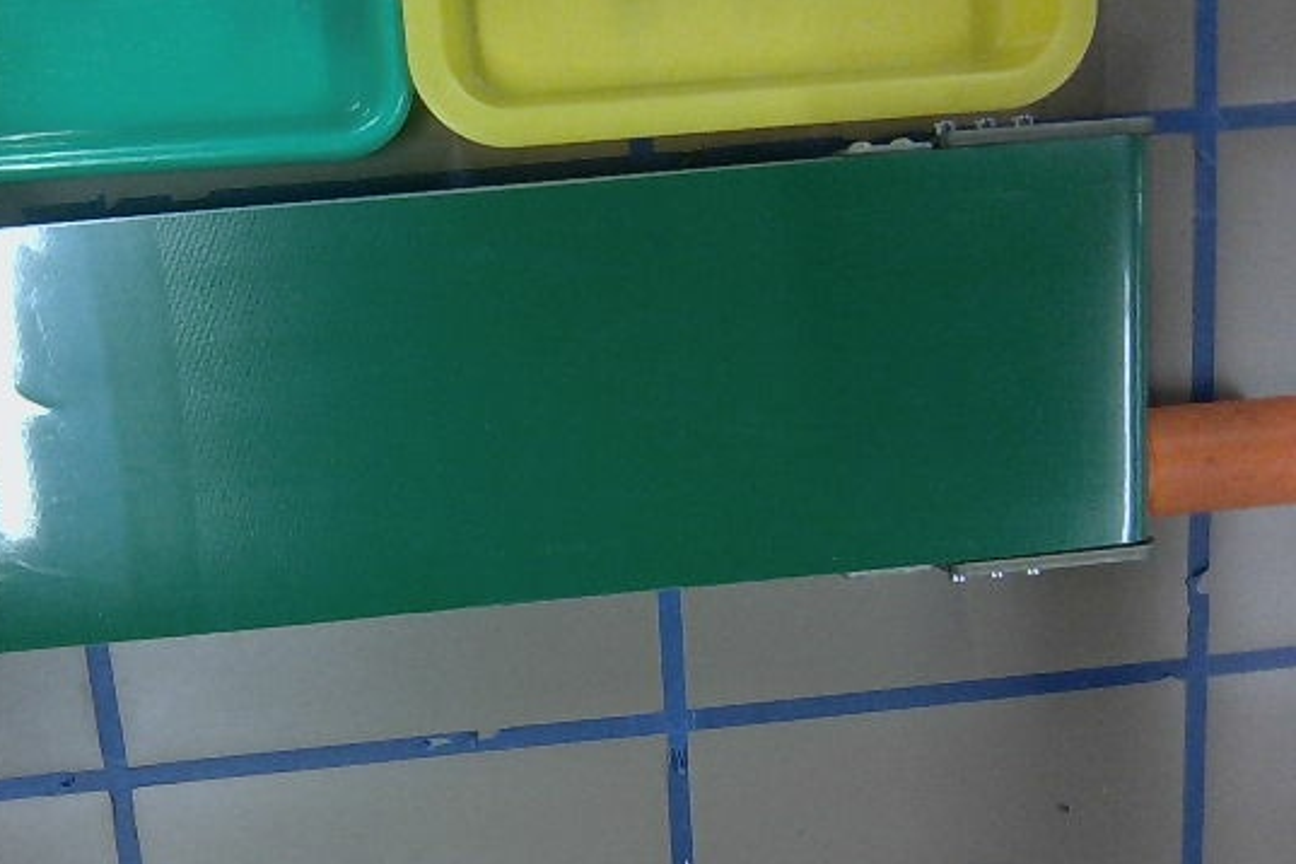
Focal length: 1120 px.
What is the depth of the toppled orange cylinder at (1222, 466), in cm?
46.8
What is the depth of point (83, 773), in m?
0.48
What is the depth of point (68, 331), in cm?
39.1
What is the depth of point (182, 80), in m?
0.44
